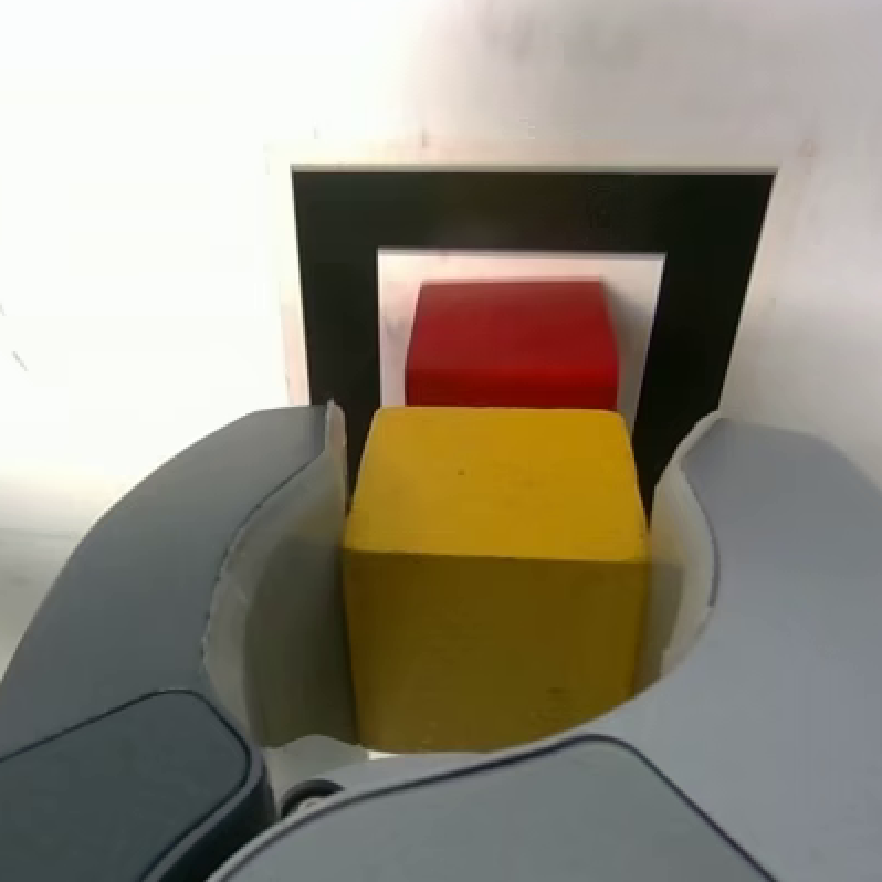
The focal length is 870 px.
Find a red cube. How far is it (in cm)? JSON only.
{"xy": [511, 343], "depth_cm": 16.7}
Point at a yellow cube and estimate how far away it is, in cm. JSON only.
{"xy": [494, 571], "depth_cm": 10.7}
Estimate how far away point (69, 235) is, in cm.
20.0
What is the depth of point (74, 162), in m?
0.189
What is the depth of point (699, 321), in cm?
18.8
